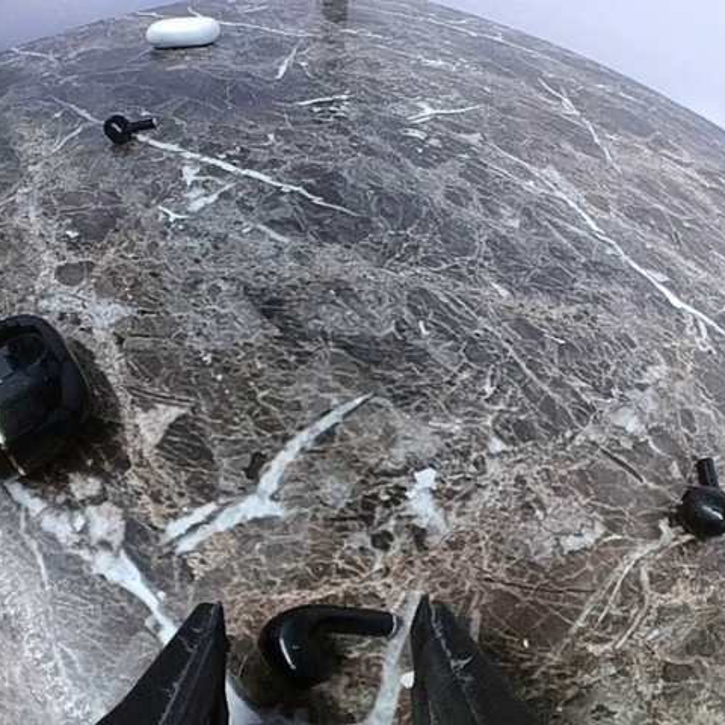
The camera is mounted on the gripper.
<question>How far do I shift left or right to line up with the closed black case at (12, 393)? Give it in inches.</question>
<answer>3.3 inches left</answer>
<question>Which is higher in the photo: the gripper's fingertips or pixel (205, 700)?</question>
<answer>the gripper's fingertips</answer>
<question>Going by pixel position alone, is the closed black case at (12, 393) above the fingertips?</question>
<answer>yes</answer>
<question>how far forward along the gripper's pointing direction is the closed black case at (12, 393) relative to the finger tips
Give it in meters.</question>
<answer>0.045 meters</answer>
